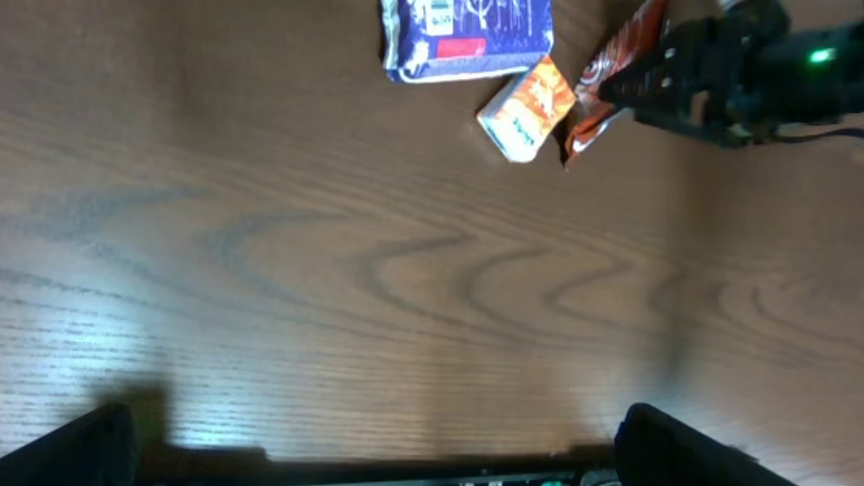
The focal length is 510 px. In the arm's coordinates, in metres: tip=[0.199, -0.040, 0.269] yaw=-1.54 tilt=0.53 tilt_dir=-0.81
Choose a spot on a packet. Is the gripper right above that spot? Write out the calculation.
Packet: at (469, 19)
Going straight down, the gripper lands at: (210, 258)
Gap right in the image ≈ 0.169 m
Gap up in the image ≈ 0.167 m
Image right, in the arm's axes = (cos(yaw), sin(yaw)) = (cos(-1.54), sin(-1.54)) = (0.031, -1.000)
Image up, in the arm's axes = (-sin(yaw), cos(yaw)) = (1.000, 0.031)
Move = gap right · image right + gap up · image up = 0.169 · (0.031, -1.000) + 0.167 · (1.000, 0.031) = (0.172, -0.164) m
Goal = tip + move = (0.199, -0.040) + (0.172, -0.164) = (0.371, -0.204) m
Distance to move = √(0.172² + (-0.164)²) = 0.238 m
Lined up (within 0.02 m)? 0.238 ≥ 0.02, so no
